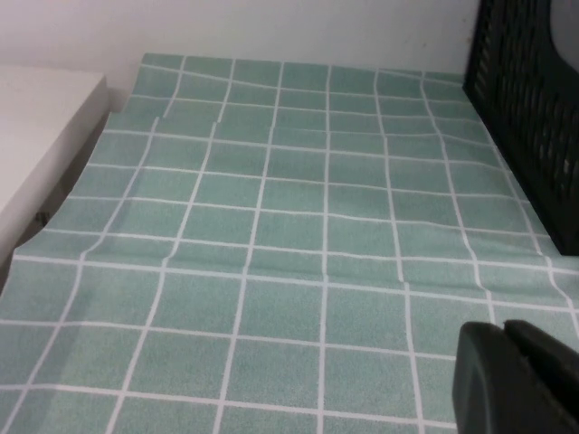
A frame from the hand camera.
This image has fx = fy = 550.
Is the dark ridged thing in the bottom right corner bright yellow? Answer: No, the ridged thing in the bottom right corner is black or dark grey.
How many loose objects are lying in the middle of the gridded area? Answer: There are none, as the middle of the gridded area is empty.
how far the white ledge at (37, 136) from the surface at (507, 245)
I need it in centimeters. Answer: 37.1 centimetres
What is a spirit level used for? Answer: It is used to check whether a surface is perfectly horizontal or vertical.
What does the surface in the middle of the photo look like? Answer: It is a flat greenish surface marked with a grid of pale lines.
